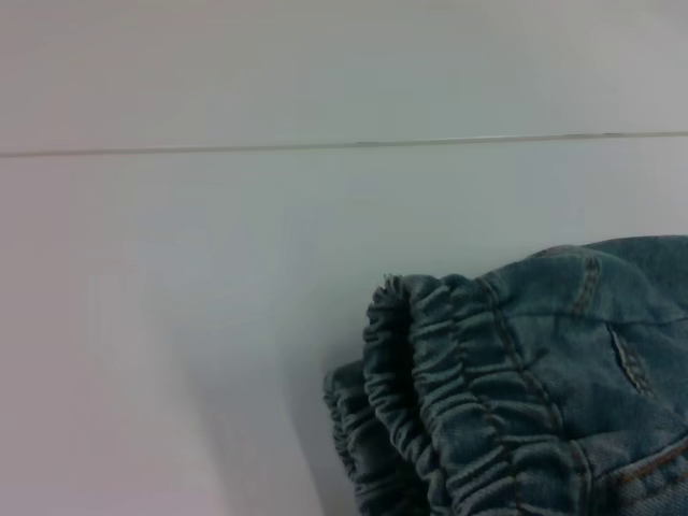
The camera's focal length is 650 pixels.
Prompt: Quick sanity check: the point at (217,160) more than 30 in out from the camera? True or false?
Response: False.

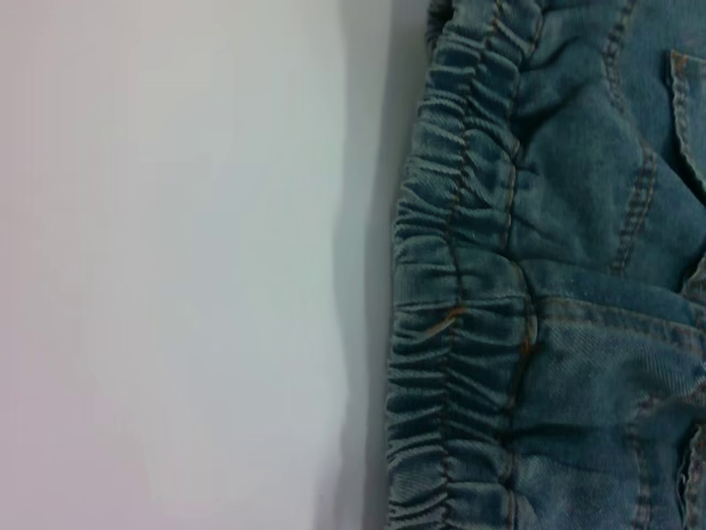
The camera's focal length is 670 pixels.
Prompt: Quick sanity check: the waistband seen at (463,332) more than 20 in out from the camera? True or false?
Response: False.

